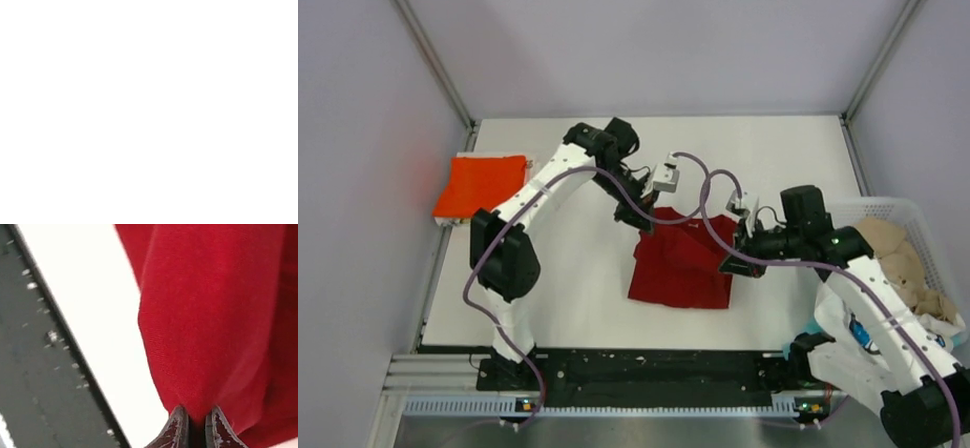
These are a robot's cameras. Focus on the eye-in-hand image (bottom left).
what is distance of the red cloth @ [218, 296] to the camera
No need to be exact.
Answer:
approximately 15 cm
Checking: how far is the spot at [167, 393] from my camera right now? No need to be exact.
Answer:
approximately 15 cm
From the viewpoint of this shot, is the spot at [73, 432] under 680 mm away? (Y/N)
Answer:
Y
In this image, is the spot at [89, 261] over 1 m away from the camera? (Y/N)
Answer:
N
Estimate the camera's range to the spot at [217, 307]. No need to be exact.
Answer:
approximately 15 cm
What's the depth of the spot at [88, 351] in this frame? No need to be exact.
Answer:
approximately 39 cm
